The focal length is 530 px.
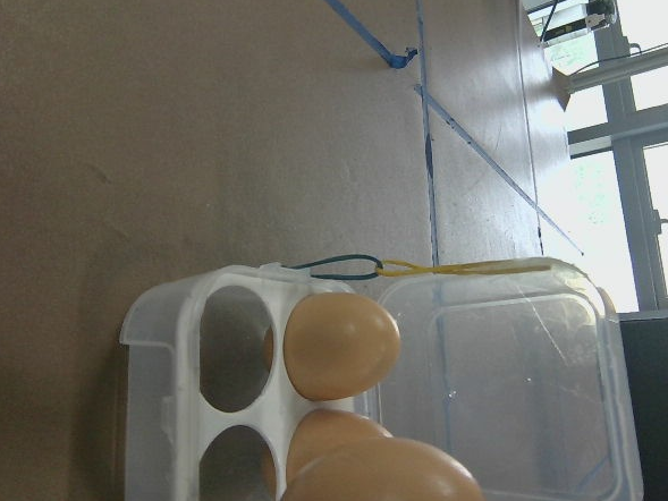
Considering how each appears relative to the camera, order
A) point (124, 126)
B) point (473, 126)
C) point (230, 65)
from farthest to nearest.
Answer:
1. point (473, 126)
2. point (230, 65)
3. point (124, 126)

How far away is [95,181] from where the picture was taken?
0.585 ft

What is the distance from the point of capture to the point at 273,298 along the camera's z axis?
197 mm

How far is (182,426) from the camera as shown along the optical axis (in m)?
0.153

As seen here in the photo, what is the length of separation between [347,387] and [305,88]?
0.174m

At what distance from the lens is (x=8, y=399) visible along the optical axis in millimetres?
146

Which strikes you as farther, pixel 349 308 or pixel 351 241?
pixel 351 241

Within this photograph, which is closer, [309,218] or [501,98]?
[309,218]

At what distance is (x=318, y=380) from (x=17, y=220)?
0.112 m

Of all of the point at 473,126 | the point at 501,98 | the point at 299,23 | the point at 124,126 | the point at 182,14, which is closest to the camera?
the point at 124,126

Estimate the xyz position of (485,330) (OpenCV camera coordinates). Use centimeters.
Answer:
(6.3, 3.3, 21.9)

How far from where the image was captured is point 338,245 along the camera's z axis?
0.302m

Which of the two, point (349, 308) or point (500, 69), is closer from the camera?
point (349, 308)

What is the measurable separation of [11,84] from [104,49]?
0.040m

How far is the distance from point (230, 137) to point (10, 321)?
0.122 metres

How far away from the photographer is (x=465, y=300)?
0.220m

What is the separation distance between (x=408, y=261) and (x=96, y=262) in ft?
0.801

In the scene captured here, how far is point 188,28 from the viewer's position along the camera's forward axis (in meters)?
0.226

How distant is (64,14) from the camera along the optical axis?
0.177 m

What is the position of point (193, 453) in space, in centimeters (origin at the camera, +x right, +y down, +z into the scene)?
(-4.1, 5.9, 15.4)

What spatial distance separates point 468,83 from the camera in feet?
1.895

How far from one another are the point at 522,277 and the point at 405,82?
26.3cm

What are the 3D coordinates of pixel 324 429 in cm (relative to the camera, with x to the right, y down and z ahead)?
(-0.3, 6.7, 19.7)
